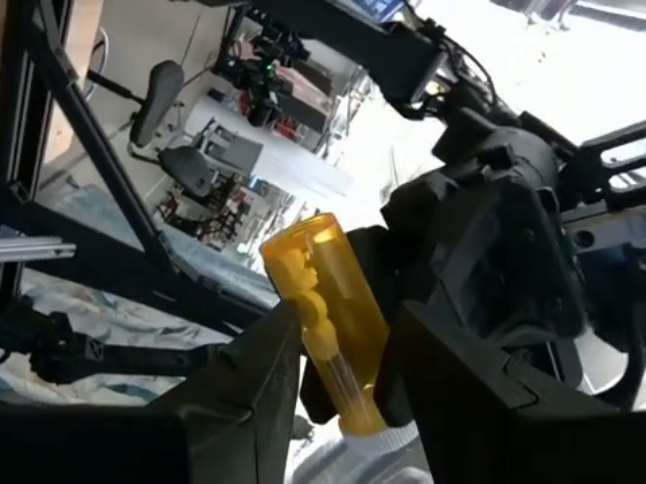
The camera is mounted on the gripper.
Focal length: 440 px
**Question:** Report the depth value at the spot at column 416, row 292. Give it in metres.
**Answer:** 0.161 metres

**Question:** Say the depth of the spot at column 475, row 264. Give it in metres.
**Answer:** 0.166 metres

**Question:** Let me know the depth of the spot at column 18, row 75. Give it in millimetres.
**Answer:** 429 millimetres

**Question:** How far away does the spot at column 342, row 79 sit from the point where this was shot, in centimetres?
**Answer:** 451.7 centimetres

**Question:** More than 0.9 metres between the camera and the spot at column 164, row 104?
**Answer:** yep

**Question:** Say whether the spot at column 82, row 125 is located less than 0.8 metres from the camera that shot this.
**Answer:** yep

